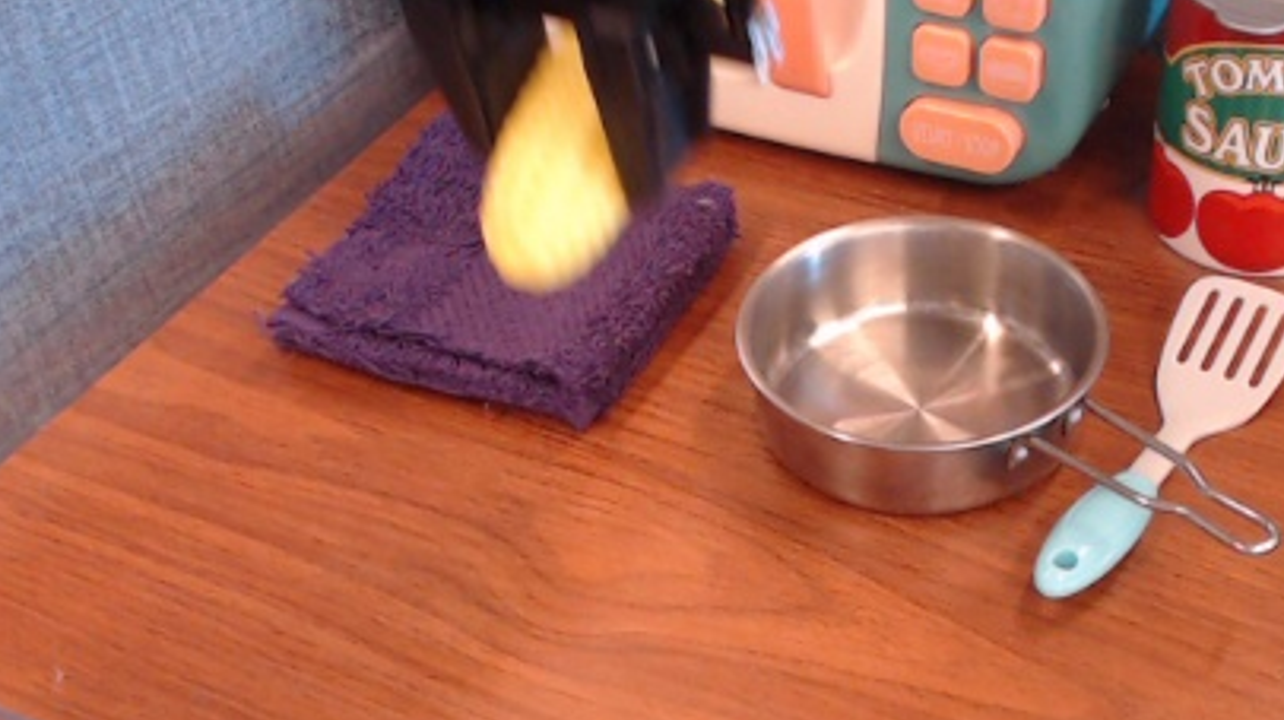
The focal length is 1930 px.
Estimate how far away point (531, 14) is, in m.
0.401
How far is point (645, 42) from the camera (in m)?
0.379
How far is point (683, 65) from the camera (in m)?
0.394
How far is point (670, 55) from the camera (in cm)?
38.8
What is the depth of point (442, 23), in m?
0.402
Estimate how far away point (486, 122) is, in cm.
42.4
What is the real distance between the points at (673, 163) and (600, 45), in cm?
4.2
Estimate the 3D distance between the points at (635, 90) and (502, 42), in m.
0.048
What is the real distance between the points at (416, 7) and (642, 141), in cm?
5.5
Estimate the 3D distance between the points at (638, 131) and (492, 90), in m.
0.043
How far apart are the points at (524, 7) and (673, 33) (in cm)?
3.7
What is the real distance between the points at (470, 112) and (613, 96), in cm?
4.5
